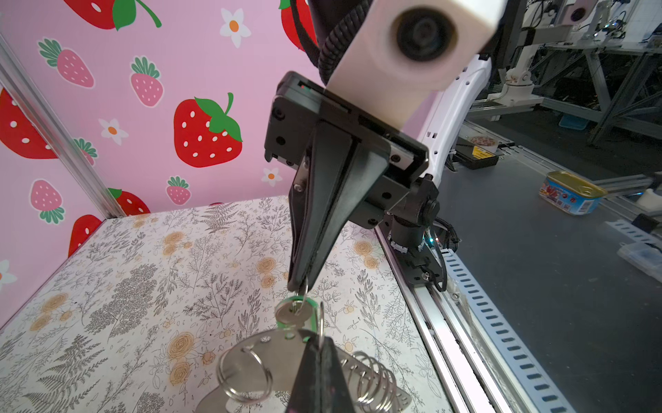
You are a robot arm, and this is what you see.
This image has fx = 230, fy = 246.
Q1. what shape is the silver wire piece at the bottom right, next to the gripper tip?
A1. a coil, like a spring

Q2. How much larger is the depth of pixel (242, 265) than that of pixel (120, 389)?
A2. ~0.157 metres

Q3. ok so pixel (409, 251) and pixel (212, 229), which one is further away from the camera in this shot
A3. pixel (212, 229)

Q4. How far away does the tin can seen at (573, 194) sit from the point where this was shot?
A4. ~0.494 metres

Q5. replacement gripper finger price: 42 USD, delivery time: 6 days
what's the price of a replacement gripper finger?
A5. It's 42 USD.

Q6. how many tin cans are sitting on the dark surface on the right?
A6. just one

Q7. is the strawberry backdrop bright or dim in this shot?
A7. It's brightly lit and easy to see.

